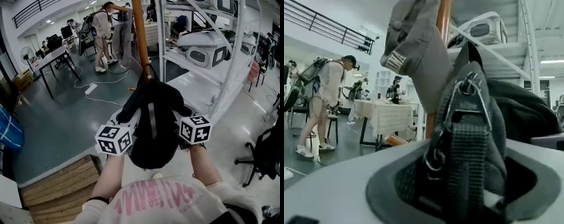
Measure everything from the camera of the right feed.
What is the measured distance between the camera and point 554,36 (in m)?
1.758

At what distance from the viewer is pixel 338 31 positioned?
175.53 inches

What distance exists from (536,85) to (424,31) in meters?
0.524

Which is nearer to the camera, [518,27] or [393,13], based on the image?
[393,13]

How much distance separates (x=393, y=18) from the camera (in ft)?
0.703

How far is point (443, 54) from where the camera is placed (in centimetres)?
19.3

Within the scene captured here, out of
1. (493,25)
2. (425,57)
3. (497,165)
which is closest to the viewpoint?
(497,165)

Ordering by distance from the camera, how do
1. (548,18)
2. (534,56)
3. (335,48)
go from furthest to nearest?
(335,48), (548,18), (534,56)

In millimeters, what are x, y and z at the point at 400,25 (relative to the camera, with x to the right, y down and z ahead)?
(-51, -151, 212)

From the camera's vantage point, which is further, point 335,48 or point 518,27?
point 335,48

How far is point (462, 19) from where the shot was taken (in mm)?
915

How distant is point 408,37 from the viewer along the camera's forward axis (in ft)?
0.628

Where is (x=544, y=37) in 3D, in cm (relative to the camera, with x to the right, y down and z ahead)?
(273.0, -156.9, 192.6)

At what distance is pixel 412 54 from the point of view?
200mm

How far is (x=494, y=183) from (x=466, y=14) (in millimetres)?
1149

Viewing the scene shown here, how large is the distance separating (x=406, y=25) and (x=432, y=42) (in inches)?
2.84

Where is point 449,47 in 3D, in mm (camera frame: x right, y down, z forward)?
(152, -403, 768)

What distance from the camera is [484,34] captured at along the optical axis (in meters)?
0.547

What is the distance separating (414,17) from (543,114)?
27.7cm

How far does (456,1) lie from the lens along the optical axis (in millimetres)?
705

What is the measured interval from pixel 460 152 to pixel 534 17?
313.9cm

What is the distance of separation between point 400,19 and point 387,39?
1.80 inches

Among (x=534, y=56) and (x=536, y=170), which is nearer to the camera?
(x=536, y=170)
